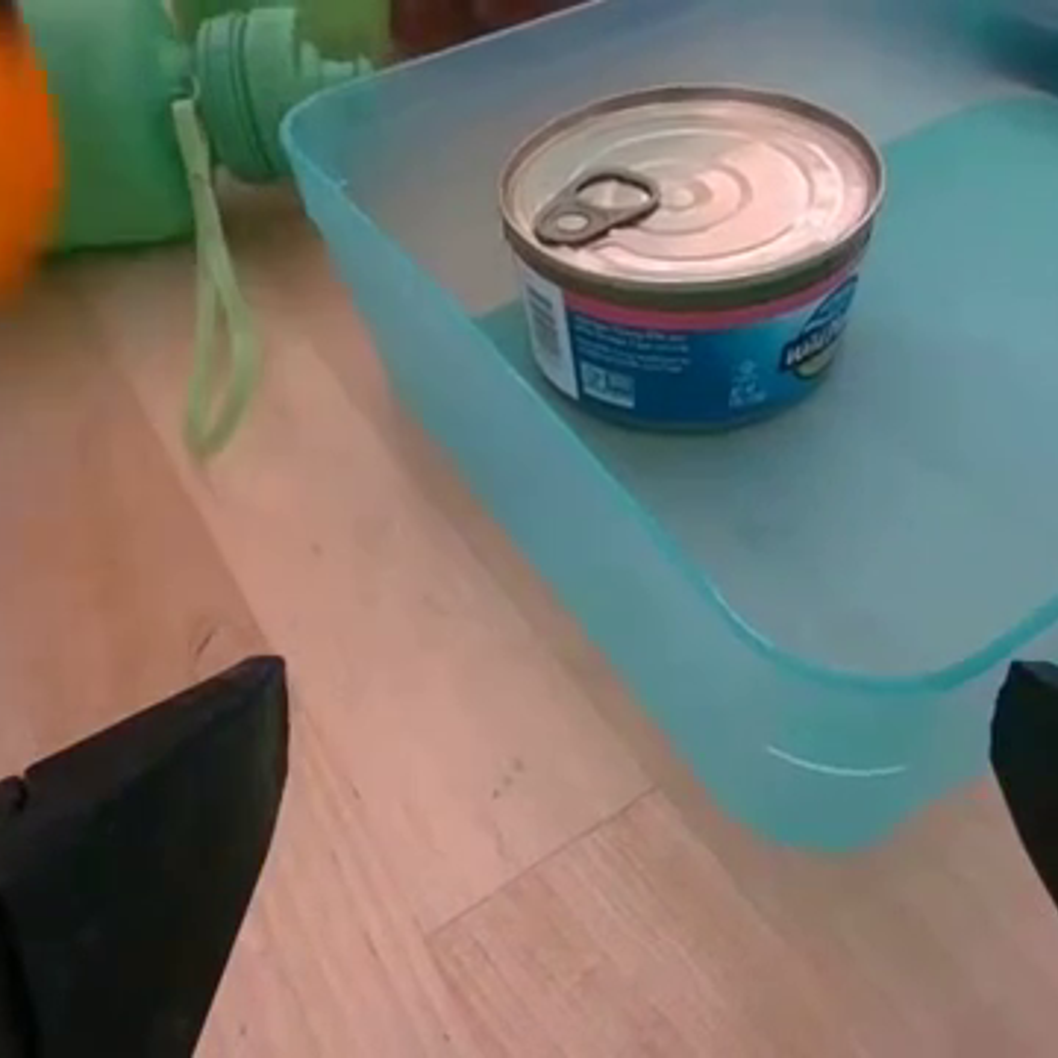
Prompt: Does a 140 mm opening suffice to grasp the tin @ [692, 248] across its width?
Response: yes

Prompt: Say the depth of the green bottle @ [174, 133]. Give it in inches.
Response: 10.4 in

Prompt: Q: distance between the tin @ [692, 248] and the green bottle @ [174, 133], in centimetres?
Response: 15.7 cm

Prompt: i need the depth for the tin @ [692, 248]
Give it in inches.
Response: 7.9 in

